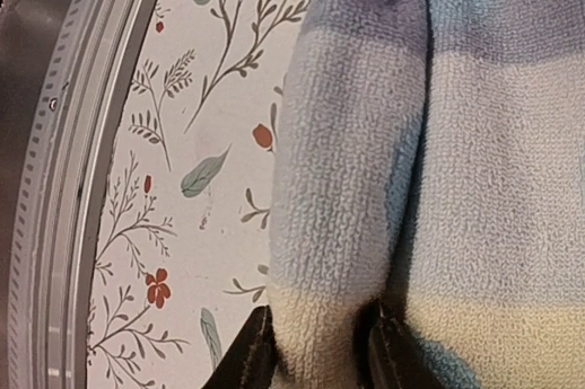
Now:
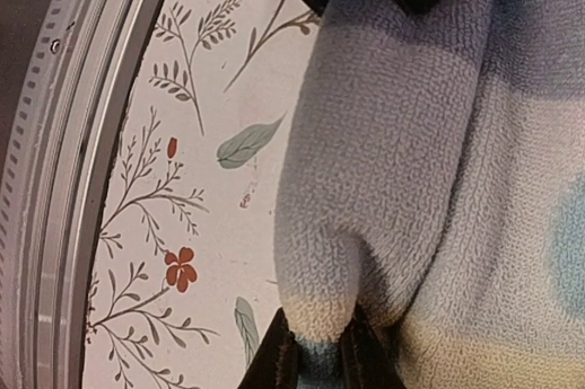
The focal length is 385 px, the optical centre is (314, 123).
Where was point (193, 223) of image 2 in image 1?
[166, 247]
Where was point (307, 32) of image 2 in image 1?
[245, 75]
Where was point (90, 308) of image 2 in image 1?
[90, 332]
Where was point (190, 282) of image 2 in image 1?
[165, 299]
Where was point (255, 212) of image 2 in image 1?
[211, 232]
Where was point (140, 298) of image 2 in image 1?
[128, 317]
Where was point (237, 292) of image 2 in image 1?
[201, 304]
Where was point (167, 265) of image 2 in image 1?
[147, 286]
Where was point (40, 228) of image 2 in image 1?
[47, 265]
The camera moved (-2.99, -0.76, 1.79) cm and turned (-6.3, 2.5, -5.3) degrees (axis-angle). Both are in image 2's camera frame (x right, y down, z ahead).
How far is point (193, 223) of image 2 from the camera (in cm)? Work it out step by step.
In image 1: (166, 247)
Lens distortion: too large to triangulate
Depth ≈ 13.9 cm
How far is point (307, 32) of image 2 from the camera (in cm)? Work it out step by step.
In image 1: (245, 75)
Lens distortion: small
Corrected for the turn = (245, 75) rotated by (6.3, -2.5, 5.3) degrees = (233, 23)
Disparity in x = 233 - 307 = -74 px
Pixels from centre = 233 - 314 = -81 px
Depth = (focal length * move right - pixels from centre * move ahead) / disparity = (385 * (-2.99) - (-81) * 1.79) / (-74) = (-1151.15 - (-144.99)) / (-74) = -1006.16 / (-74) = 13.6 cm
